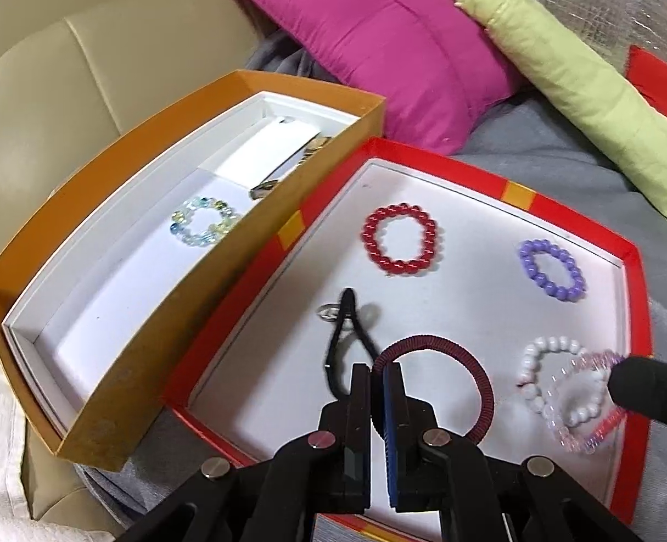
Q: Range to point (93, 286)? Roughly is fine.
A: 23 cm
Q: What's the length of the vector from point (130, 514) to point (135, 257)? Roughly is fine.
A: 19 cm
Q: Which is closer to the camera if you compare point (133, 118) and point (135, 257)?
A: point (135, 257)
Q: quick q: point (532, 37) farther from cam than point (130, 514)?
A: yep
